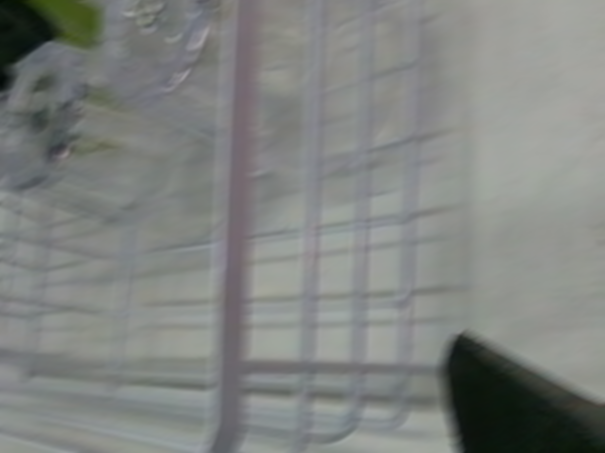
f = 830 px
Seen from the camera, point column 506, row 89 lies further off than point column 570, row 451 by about 21 centimeters.
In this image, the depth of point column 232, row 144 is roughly 23 centimeters.
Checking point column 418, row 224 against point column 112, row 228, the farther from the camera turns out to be point column 112, row 228.
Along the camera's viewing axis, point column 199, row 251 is 43 centimeters out.
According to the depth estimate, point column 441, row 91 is 33 centimeters from the camera.
